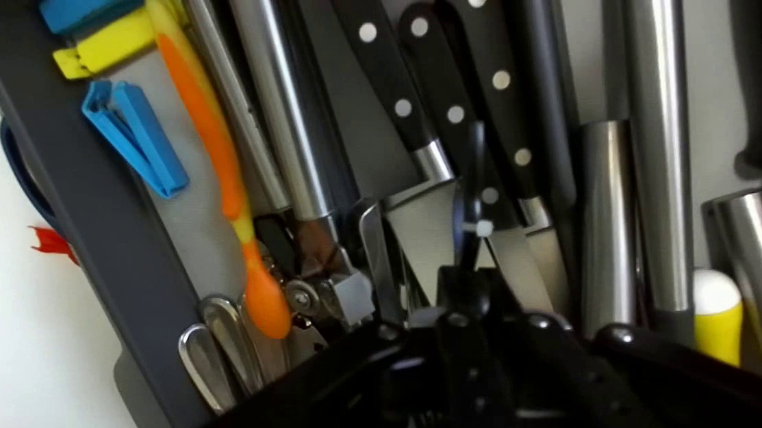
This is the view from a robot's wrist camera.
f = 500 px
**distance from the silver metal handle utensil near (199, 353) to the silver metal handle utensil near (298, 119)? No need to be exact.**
16 centimetres

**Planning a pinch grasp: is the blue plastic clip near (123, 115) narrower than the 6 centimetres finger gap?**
yes

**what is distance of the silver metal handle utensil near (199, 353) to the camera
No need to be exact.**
29 centimetres or so.

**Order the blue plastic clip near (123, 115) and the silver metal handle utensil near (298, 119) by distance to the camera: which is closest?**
the silver metal handle utensil

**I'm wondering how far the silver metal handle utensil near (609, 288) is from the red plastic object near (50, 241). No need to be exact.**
Around 31 centimetres.

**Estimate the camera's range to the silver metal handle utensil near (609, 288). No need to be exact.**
It's roughly 21 centimetres from the lens.

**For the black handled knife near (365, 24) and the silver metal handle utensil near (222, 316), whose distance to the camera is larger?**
The silver metal handle utensil is the more distant one.

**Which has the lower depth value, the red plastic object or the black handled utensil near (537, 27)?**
Going with the black handled utensil.

